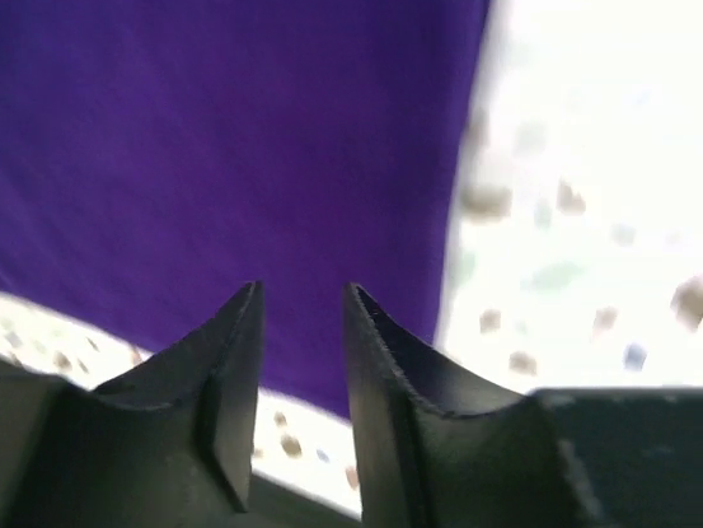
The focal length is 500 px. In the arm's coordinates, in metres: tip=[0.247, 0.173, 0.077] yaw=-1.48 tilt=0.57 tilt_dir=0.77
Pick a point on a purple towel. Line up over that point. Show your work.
Purple towel: pixel (190, 111)
Going straight down, the gripper lands at: (365, 210)
Offset right in the image ≈ -0.080 m
Offset up in the image ≈ 0.035 m
Image right, in the arm's axes = (cos(yaw), sin(yaw)) = (cos(-1.48), sin(-1.48)) = (0.091, -0.996)
Image up, in the arm's axes = (-sin(yaw), cos(yaw)) = (0.996, 0.091)
Move = offset right * image right + offset up * image up = -0.080 * (0.091, -0.996) + 0.035 * (0.996, 0.091) = (0.028, 0.083) m
New position = tip + move = (0.247, 0.173) + (0.028, 0.083) = (0.275, 0.256) m
Length of the move = sqrt(0.028^2 + 0.083^2) = 0.088 m
Lined up before the move (within 0.02 m)? 0.088 >= 0.02, so no
